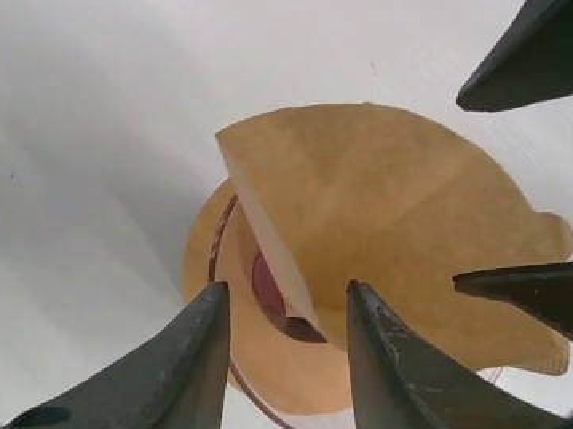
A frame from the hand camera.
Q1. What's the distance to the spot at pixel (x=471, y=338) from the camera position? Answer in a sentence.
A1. The camera is 194mm from the spot at pixel (x=471, y=338).

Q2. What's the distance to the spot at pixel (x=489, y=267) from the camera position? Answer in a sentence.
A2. The camera is 207mm from the spot at pixel (x=489, y=267).

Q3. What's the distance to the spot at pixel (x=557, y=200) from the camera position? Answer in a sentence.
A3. The camera is 479mm from the spot at pixel (x=557, y=200).

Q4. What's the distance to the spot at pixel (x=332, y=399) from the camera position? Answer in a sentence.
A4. The camera is 277mm from the spot at pixel (x=332, y=399).

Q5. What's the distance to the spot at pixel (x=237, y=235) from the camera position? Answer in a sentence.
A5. The camera is 273mm from the spot at pixel (x=237, y=235).

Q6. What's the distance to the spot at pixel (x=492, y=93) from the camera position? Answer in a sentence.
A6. The camera is 191mm from the spot at pixel (x=492, y=93).

